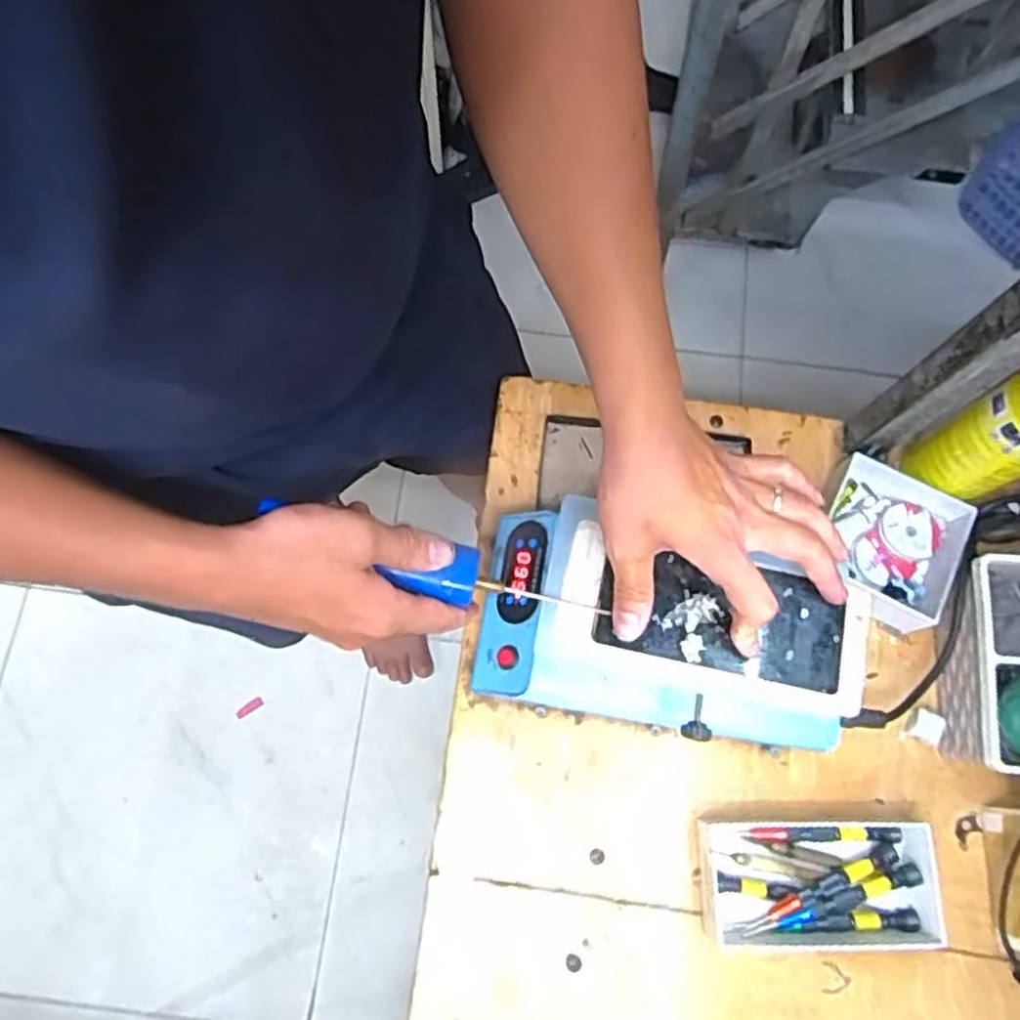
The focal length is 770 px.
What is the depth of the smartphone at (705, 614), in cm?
47.0
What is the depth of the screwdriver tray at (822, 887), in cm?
54.1
